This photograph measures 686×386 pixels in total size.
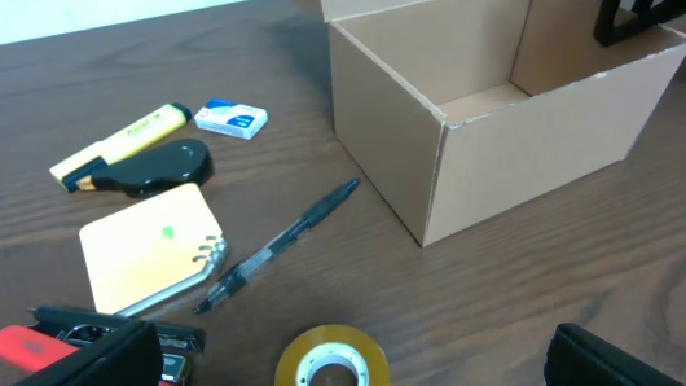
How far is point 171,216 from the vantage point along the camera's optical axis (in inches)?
11.16

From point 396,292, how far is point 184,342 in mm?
123

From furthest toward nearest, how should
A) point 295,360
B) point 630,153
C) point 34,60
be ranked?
point 34,60
point 630,153
point 295,360

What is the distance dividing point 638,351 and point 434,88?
246mm

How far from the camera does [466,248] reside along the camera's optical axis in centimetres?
27.4

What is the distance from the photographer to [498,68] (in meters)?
0.385

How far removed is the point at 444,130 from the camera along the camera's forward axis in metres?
0.206

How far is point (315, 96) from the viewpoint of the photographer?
1.323ft

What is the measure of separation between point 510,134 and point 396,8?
0.457 ft

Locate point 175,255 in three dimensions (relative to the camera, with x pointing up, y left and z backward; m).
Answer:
(-0.039, 0.104, -0.261)

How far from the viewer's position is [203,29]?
0.513m

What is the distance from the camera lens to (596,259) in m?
0.264

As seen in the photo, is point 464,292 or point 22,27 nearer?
point 464,292

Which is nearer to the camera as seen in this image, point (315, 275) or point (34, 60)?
point (315, 275)

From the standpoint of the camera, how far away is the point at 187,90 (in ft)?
1.369

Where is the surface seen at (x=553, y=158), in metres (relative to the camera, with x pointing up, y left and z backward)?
(0.022, -0.138, -0.272)

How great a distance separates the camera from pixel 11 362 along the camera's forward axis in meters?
0.212

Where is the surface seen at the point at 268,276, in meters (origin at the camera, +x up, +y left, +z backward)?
(-0.052, 0.046, -0.264)

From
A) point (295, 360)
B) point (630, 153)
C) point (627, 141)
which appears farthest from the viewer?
point (630, 153)

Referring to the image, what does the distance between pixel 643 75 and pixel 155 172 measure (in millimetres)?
332

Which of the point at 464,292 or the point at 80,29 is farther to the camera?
the point at 80,29

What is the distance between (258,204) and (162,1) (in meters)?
0.382

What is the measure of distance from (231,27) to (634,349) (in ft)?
1.651
